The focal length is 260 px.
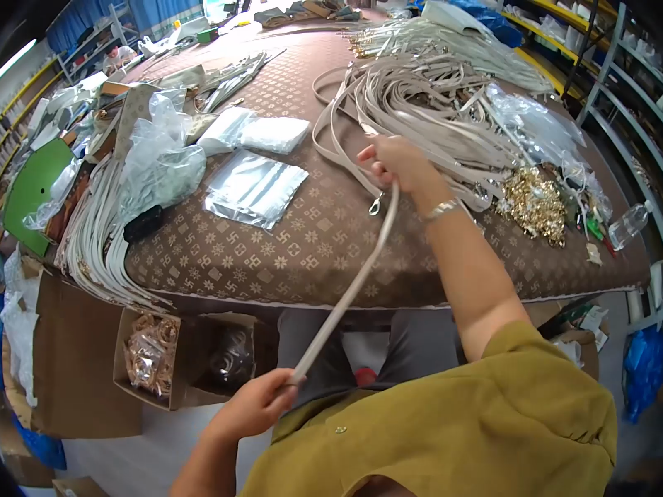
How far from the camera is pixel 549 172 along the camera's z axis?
0.479m

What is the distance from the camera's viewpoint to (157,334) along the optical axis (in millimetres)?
706

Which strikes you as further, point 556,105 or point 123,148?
point 556,105

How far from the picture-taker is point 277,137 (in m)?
0.493

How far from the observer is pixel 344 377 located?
1.547 ft

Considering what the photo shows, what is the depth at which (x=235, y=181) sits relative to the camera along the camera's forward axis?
19.01 inches

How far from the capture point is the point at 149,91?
1.503 ft

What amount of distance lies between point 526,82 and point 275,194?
1.274m

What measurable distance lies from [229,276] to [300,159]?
0.272 m

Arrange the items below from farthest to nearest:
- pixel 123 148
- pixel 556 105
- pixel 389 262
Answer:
pixel 556 105, pixel 123 148, pixel 389 262

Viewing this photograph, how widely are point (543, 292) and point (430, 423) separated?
39.8cm

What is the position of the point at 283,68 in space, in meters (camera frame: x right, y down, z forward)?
(-0.177, -0.665, 0.759)

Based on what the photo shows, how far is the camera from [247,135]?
1.661 ft

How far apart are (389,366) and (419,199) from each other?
377mm

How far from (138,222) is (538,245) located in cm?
83.9

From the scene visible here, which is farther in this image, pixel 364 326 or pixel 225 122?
pixel 364 326

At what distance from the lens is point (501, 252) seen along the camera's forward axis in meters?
0.384

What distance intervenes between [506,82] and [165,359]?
176.2 centimetres

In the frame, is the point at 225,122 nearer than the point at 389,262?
No

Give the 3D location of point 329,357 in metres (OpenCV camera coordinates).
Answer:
(-0.004, 0.206, 0.454)

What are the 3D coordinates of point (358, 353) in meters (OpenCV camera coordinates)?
(0.117, 0.456, 1.039)

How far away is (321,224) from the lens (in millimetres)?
422

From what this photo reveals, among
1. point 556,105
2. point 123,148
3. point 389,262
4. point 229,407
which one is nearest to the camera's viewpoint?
point 229,407
